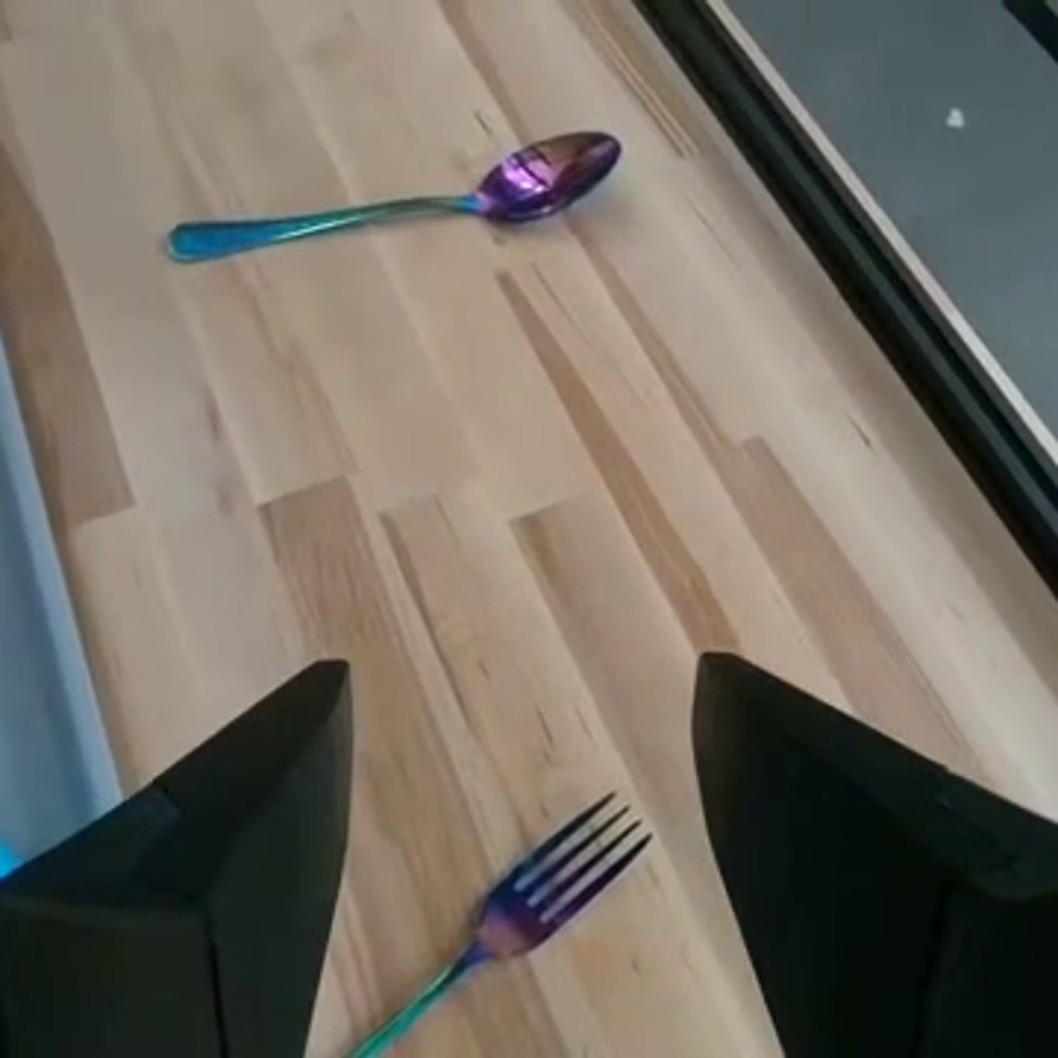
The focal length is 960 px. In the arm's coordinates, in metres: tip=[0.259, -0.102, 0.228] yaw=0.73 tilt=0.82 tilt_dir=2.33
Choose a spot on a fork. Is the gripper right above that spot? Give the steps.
Fork: at (533, 880)
Going straight down, the gripper lands at: (478, 899)
Error right in the picture ≈ 0.019 m
Error up in the picture ≈ 0.006 m
Picture right, in the arm's axes = (cos(yaw), sin(yaw)) = (cos(0.73), sin(0.73)) = (0.745, 0.667)
Picture up, in the arm's axes = (-sin(yaw), cos(yaw)) = (-0.667, 0.745)
Move = error right · picture right + error up · picture up = 0.019 · (0.745, 0.667) + 0.006 · (-0.667, 0.745) = (0.010, 0.017) m
Target = tip + move = (0.259, -0.102) + (0.010, 0.017) = (0.269, -0.085) m
Length of the move = √(0.010² + 0.017²) = 0.01972 m
Lined up (within 0.02 m)? 0.01972 < 0.02, so yes
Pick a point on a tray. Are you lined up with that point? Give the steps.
Tray: at (16, 504)
Going straight down, the gripper lands at: (478, 899)
Error right in the picture ≈ -0.175 m
Error up in the picture ≈ 0.136 m
Picture right, in the arm's axes = (cos(yaw), sin(yaw)) = (cos(0.73), sin(0.73)) = (0.745, 0.667)
Picture up, in the arm's axes = (-sin(yaw), cos(yaw)) = (-0.667, 0.745)
Move = error right · picture right + error up · picture up = -0.175 · (0.745, 0.667) + 0.136 · (-0.667, 0.745) = (-0.221, -0.015) m
Target = tip + move = (0.259, -0.102) + (-0.221, -0.015) = (0.038, -0.117) m
Length of the move = √((-0.221)² + (-0.015)²) = 0.222 m
Lined up (within 0.02 m)? 0.222 ≥ 0.02, so no
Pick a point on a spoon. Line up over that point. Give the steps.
Spoon: at (412, 204)
Going straight down, the gripper lands at: (478, 899)
Error right in the picture ≈ -0.026 m
Error up in the picture ≈ 0.297 m
Picture right, in the arm's axes = (cos(yaw), sin(yaw)) = (cos(0.73), sin(0.73)) = (0.745, 0.667)
Picture up, in the arm's axes = (-sin(yaw), cos(yaw)) = (-0.667, 0.745)
Move = error right · picture right + error up · picture up = -0.026 · (0.745, 0.667) + 0.297 · (-0.667, 0.745) = (-0.217, 0.204) m
Target = tip + move = (0.259, -0.102) + (-0.217, 0.204) = (0.042, 0.102) m
Length of the move = √((-0.217)² + 0.204²) = 0.298 m
Lined up to begin with (within 0.02 m)? 0.298 ≥ 0.02, so no
